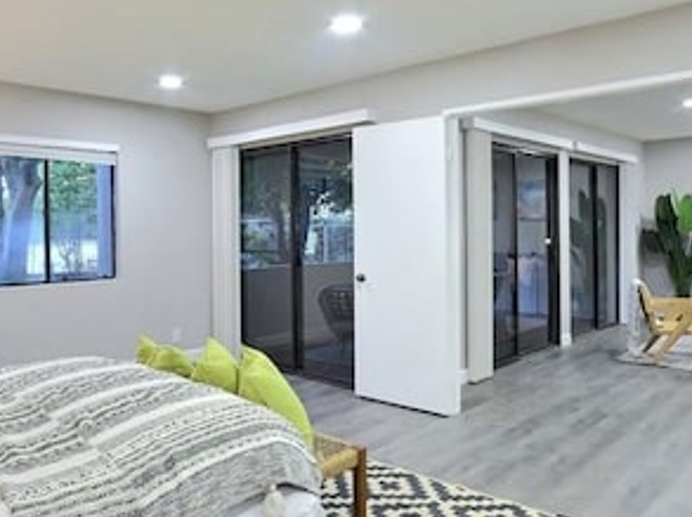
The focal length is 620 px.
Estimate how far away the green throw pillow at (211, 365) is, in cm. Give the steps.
Opposite edges: (193, 360), (238, 375)
Real size ≈ 19.9 cm
Size in pixels = √((238 - 193)² + (375 - 360)²) = 47 px
Distance from the camera = focal length × real size / size in pixels = 620 × 19.9 / 47 = 262.5 cm
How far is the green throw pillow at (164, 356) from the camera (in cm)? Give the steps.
Opposite edges: (136, 348), (193, 366)
Real size ≈ 27.7 cm
Size in pixels = √((193 - 136)² + (366 - 348)²) = 60 px
Distance from the camera = focal length × real size / size in pixels = 620 × 27.7 / 60 = 286.2 cm
